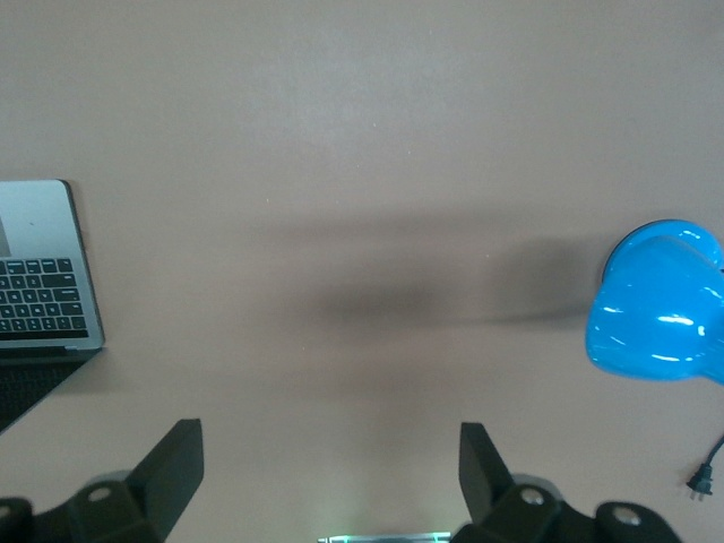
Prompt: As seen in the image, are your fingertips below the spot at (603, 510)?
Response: no

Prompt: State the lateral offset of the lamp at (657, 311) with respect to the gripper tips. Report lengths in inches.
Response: right 8.3 inches

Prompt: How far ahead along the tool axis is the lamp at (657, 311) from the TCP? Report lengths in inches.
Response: 5.2 inches

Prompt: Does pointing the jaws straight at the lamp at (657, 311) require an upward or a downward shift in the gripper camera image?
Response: up

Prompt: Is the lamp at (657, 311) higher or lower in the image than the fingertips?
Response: higher

